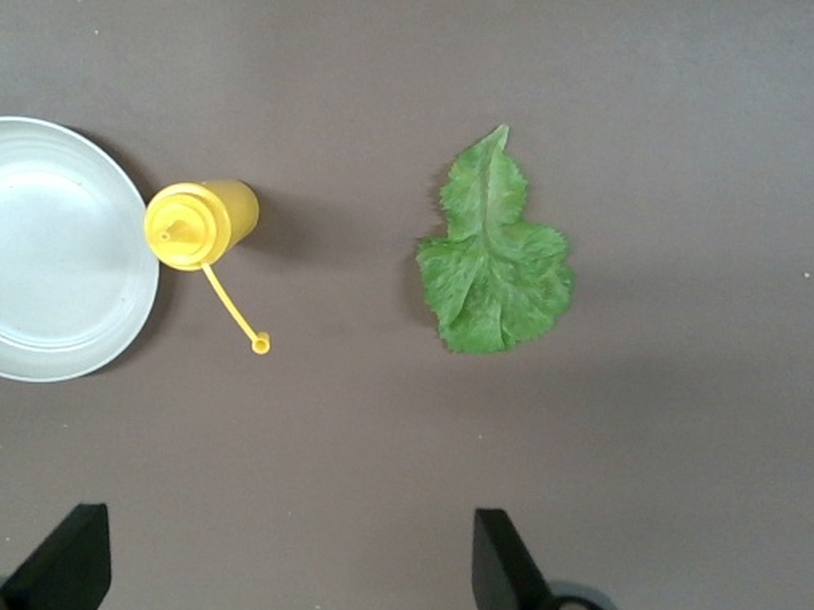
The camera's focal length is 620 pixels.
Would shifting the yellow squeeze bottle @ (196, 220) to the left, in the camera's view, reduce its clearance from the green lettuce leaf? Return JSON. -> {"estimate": "no"}
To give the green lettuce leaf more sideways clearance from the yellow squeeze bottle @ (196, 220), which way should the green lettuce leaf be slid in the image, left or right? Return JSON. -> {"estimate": "right"}
